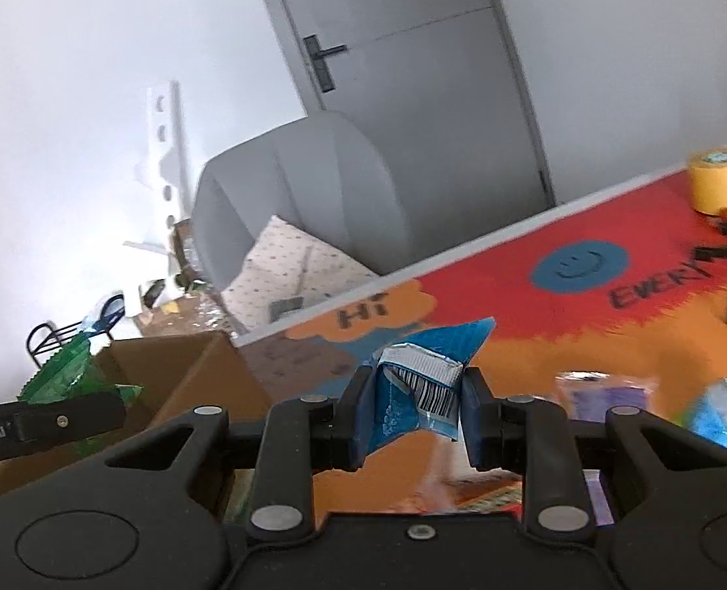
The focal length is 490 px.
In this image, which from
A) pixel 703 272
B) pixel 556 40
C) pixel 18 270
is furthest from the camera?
pixel 18 270

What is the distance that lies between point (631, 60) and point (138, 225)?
1.88m

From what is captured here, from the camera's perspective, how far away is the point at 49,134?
66.50 inches

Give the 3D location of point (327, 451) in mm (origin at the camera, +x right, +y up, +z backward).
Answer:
(-8, -32, -97)

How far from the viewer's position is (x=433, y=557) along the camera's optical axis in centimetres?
5.2

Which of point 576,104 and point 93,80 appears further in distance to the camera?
point 93,80

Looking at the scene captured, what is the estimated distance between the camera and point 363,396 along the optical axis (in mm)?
116

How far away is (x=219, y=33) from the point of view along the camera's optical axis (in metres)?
1.62

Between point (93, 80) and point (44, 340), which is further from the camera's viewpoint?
point (44, 340)

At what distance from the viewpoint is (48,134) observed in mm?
1688

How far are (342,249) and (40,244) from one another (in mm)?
1653

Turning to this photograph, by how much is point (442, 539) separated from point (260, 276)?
1.01m

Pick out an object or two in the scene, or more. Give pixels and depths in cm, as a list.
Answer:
- yellow tape roll (722, 176): 36.3 cm
- purple packet (604, 392): 25.4 cm
- blue snack packet (421, 385): 12.9 cm
- green packet (65, 372): 19.6 cm
- box (192, 372): 29.9 cm

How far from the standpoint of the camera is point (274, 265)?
104.8 cm

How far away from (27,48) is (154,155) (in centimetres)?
83.4

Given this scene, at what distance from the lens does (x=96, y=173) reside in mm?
1785

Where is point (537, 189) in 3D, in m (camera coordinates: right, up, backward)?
(0.746, 0.453, -1.986)

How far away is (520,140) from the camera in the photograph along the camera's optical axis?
74.24 inches
